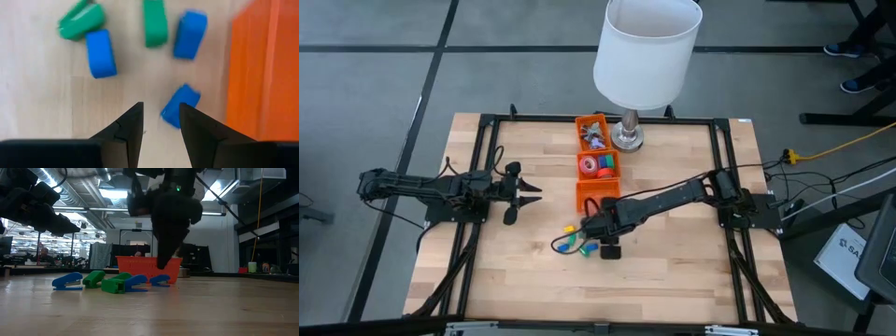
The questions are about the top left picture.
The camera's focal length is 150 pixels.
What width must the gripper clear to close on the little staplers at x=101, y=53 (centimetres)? Somewhere near 2 cm.
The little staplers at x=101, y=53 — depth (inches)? Roughly 5 in from the viewpoint.
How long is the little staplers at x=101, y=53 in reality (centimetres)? Estimated 4 cm.
